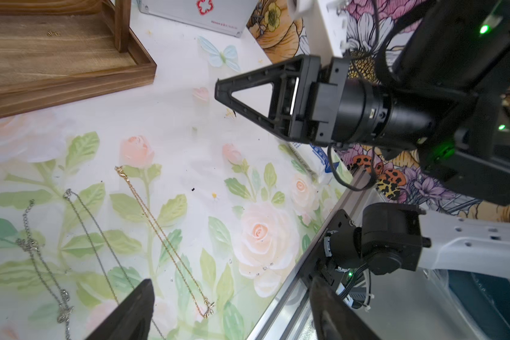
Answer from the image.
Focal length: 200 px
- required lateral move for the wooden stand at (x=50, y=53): Left.
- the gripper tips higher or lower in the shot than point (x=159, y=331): Higher.
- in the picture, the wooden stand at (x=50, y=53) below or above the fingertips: Above.
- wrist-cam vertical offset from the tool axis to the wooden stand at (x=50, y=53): Up 102 mm.
